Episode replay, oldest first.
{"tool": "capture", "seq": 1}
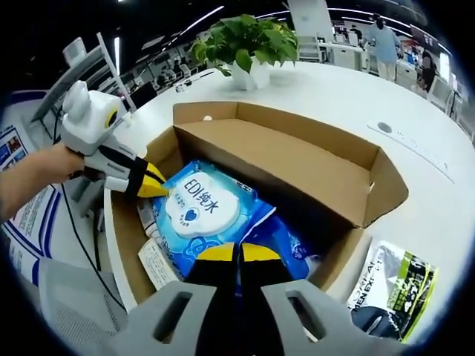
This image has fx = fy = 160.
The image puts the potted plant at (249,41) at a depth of 34 centimetres.
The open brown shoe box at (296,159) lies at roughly 16 centimetres from the camera.
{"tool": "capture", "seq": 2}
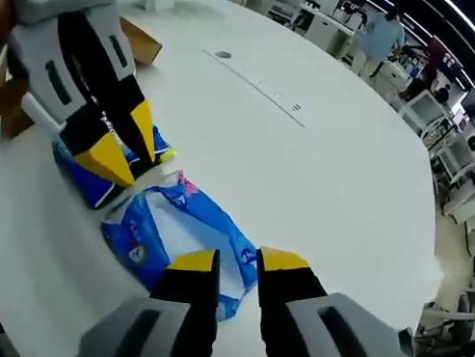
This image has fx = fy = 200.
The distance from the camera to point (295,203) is 26 centimetres.
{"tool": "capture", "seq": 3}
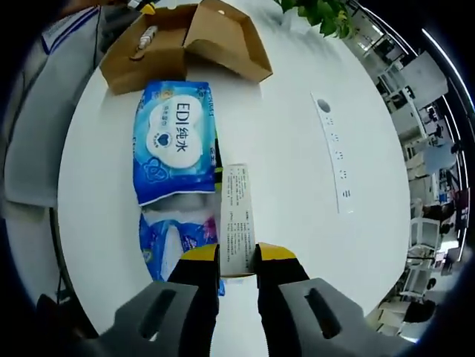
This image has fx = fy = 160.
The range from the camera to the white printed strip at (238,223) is 12 centimetres.
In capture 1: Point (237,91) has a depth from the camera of 54 centimetres.
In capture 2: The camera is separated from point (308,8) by 217 centimetres.
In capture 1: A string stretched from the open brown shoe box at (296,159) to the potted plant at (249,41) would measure 43 centimetres.
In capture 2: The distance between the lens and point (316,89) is 44 centimetres.
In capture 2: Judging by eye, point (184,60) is 35 centimetres from the camera.
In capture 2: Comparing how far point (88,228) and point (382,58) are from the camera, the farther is point (382,58).
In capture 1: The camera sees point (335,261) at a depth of 7 centimetres.
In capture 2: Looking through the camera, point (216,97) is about 32 centimetres away.
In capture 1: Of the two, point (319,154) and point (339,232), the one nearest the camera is point (339,232).
